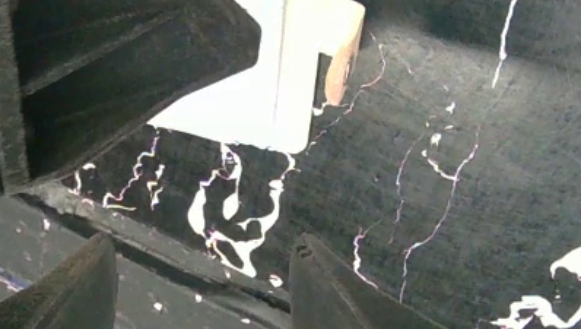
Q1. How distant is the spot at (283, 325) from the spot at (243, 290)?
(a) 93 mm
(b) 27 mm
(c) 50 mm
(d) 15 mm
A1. b

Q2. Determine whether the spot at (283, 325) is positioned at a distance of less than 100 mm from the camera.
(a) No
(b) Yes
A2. a

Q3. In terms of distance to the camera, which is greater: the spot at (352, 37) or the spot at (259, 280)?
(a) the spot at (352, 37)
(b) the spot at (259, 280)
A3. b

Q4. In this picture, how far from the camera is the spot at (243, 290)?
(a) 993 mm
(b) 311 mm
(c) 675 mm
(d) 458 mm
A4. b

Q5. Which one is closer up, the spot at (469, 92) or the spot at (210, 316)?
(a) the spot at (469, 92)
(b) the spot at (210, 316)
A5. a

